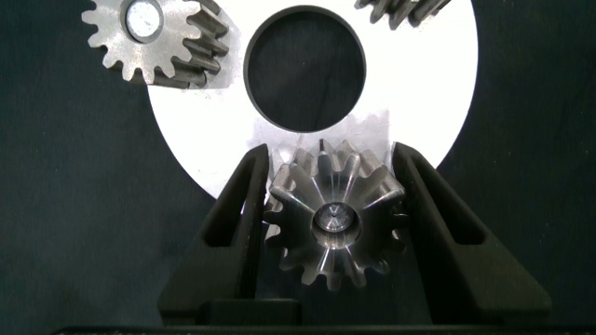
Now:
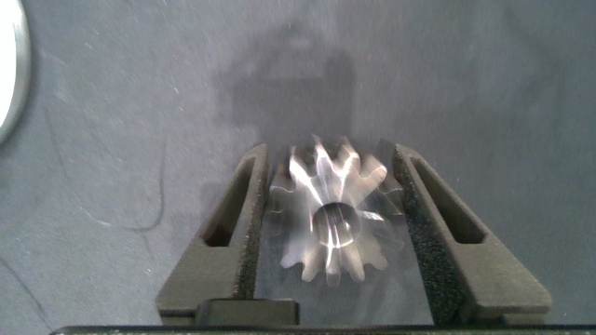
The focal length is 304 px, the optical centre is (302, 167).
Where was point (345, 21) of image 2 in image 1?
out of view
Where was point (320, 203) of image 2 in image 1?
moved
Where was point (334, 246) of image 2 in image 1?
moved
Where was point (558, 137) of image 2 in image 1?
out of view
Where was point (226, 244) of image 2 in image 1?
on the gripper
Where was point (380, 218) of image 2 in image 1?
moved
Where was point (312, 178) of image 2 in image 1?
moved
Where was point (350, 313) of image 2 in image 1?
out of view
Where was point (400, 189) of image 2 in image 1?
on the gripper
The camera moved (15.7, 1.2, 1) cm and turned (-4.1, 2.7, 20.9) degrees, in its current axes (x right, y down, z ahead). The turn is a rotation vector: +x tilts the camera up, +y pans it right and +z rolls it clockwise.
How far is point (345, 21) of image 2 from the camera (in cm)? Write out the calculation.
In image 1: out of view, so can't triangulate
Estimated depth ≈ 12.5 cm
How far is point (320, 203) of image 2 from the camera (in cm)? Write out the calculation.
In image 1: it moved, so can't triangulate
Estimated depth ≈ 10.1 cm
